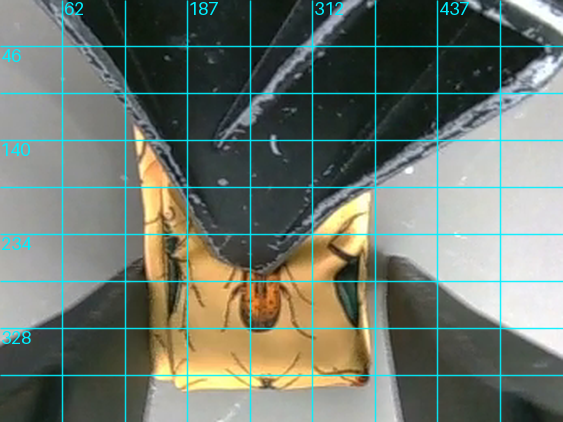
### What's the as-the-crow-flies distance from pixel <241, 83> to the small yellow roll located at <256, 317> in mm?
54

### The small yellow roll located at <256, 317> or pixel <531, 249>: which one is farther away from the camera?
pixel <531, 249>

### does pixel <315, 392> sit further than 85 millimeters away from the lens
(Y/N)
Y

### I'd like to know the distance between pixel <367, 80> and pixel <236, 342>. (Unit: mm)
63

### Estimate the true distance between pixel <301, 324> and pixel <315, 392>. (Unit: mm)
41

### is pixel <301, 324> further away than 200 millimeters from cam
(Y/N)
N

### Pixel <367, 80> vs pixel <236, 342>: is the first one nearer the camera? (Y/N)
Y

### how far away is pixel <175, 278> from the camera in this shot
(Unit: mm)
131

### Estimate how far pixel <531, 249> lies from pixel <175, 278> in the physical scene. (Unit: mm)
87

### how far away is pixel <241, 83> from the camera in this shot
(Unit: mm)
94

